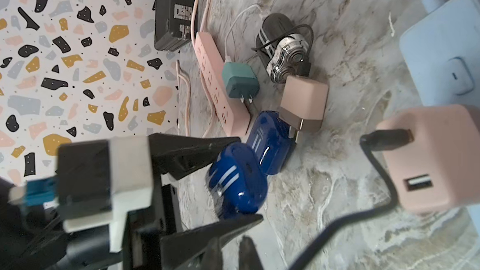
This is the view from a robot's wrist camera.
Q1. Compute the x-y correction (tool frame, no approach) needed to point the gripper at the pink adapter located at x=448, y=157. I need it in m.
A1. Right 0.089 meters; up 0.016 meters

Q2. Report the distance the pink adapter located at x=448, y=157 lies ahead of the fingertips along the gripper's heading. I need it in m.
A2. Roughly 0.029 meters

